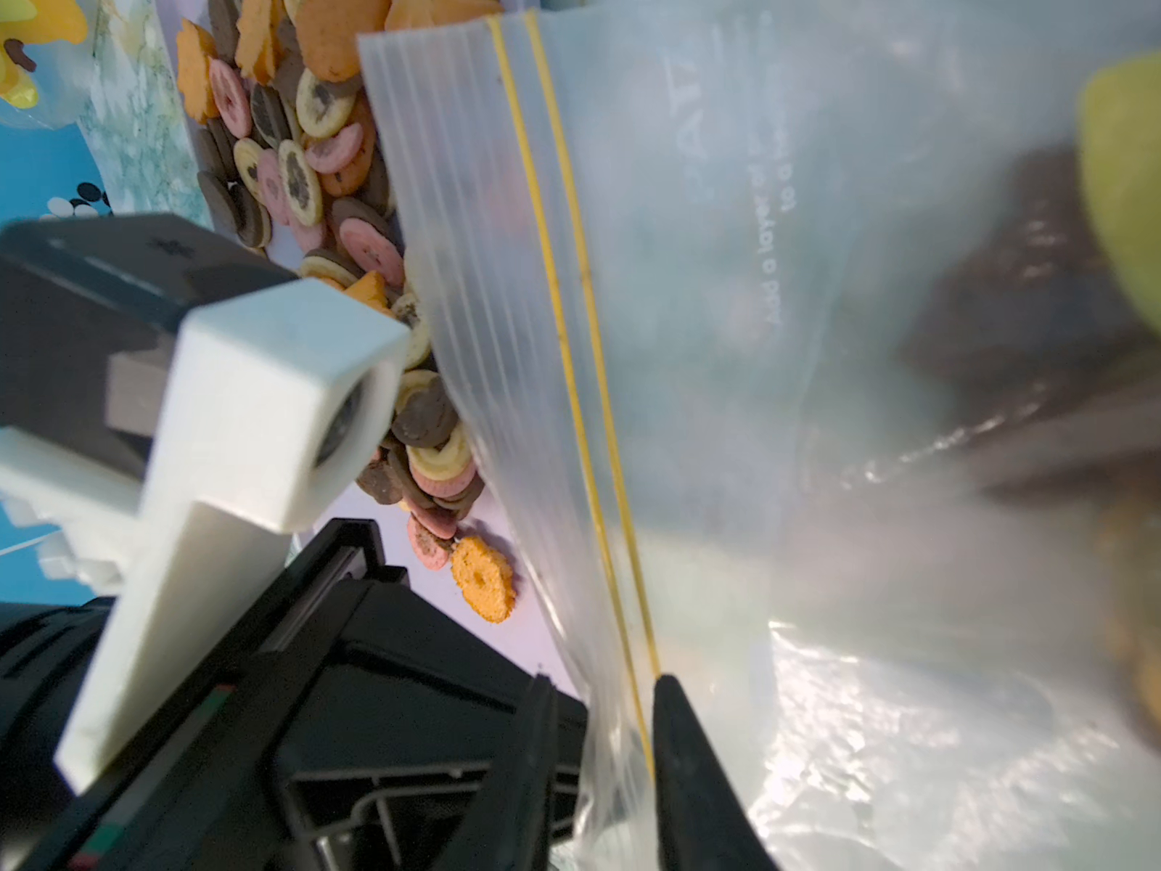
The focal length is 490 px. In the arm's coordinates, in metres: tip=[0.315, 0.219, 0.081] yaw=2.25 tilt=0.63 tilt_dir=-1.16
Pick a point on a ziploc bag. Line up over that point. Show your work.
Ziploc bag: pixel (735, 303)
Spot straight below the gripper: (726, 543)
Offset right in the picture ≈ -0.002 m
Offset up in the picture ≈ 0.067 m
Picture right, in the arm's axes = (cos(yaw), sin(yaw)) = (cos(2.25), sin(2.25)) = (-0.628, 0.778)
Picture up, in the arm's axes = (-sin(yaw), cos(yaw)) = (-0.778, -0.628)
Move = offset right × picture right + offset up × picture up = -0.002 × (-0.628, 0.778) + 0.067 × (-0.778, -0.628) = (-0.051, -0.044) m
New position = tip + move = (0.315, 0.219) + (-0.051, -0.044) = (0.264, 0.175) m
Distance to move = √((-0.051)² + (-0.044)²) = 0.067 m
Lined up to begin with (within 0.02 m)? 0.067 ≥ 0.02, so no
